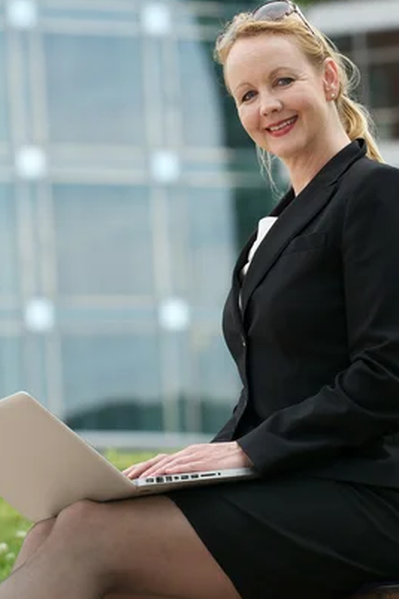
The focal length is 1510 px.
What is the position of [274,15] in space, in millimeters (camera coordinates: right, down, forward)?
(174, -662, 3499)

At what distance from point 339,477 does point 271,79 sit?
3.16ft

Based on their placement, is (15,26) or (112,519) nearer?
(112,519)

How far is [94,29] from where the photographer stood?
20.2 m

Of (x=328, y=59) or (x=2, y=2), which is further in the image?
(x=2, y=2)

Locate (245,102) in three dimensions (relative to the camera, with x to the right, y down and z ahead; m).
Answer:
(0.11, -0.47, 3.58)

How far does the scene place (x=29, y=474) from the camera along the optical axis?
10.5 feet

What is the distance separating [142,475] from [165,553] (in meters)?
0.17

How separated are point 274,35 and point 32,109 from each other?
16775 millimetres

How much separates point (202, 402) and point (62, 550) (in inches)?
674

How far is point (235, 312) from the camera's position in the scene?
11.4 feet

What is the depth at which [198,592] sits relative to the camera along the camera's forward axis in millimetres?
3170

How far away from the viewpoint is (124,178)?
20.2 metres

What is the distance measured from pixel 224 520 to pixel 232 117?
57.7 ft

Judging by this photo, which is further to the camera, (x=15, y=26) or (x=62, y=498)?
(x=15, y=26)

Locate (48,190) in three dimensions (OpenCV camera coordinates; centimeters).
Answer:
(-199, -143, 1980)

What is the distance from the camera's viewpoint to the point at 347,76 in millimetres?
3777

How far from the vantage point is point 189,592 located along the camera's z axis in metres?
3.17

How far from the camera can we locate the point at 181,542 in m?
3.12

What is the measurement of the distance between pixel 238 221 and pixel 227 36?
55.6 feet

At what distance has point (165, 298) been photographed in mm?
20135
